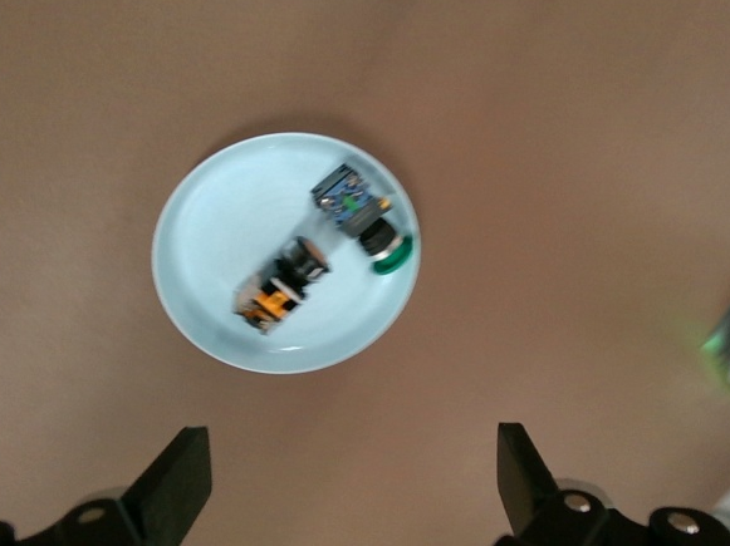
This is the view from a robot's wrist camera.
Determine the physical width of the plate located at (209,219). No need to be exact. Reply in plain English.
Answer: Width-wise, the plate located at (209,219) comes in at 187 millimeters.
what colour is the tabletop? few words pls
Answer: Brown
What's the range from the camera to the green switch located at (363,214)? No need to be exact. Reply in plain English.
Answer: Looking through the camera, the green switch located at (363,214) is about 335 millimeters away.
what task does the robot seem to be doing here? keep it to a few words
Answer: Sorting or picking up small electrical parts
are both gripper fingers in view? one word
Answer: Yes
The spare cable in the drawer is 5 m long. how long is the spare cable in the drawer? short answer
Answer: 5 m
